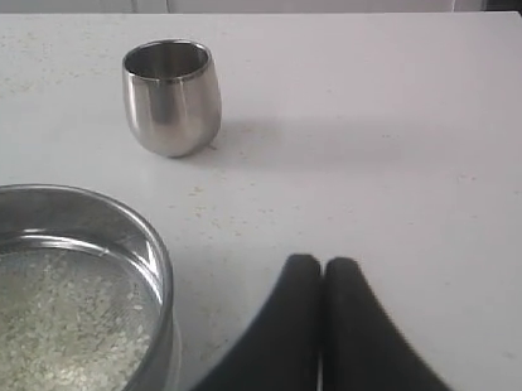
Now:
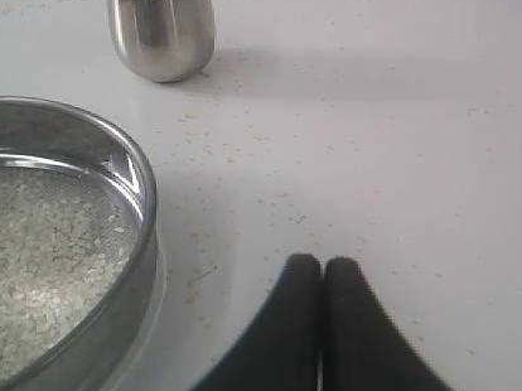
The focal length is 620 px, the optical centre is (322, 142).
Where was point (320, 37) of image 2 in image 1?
[319, 106]
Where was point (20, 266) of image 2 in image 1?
[50, 346]
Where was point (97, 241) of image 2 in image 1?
[118, 319]
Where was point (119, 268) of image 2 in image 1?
[138, 345]
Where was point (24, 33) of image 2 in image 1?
[44, 110]
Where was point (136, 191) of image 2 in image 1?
[153, 270]
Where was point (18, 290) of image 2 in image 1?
[48, 369]
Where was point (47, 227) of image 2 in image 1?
[72, 306]
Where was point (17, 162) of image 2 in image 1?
[42, 242]
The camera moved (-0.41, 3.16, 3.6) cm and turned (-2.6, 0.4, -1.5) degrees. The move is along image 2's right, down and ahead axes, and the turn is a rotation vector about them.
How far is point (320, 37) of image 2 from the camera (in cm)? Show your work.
Same point in image 1: (319, 106)
Lens distortion: small
Without the rotation = (319, 106) rotated by (2.6, -0.4, 1.5) degrees = (316, 78)
Disparity in y = 78 - 37 = 41 px
Pixels from centre = 78 - 142 = -64 px
Depth = (focal length · move down - pixels from centre · move ahead) / disparity = (620 · 3.16 - (-64) · 3.6) / 41 = (1959.2 - (-230.4)) / 41 = 2189.6 / 41 = 53.4 cm
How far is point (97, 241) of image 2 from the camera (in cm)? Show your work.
Same point in image 1: (118, 319)
Lens distortion: small
Without the rotation = (118, 319) rotated by (2.6, -0.4, 1.5) degrees = (111, 284)
Disparity in y = 284 - 241 = 43 px
Pixels from centre = 284 - 142 = 142 px
Depth = (focal length · move down - pixels from centre · move ahead) / disparity = (620 · 3.16 - 142 · 3.6) / 43 = (1959.2 - 511.2) / 43 = 1448 / 43 = 33.7 cm
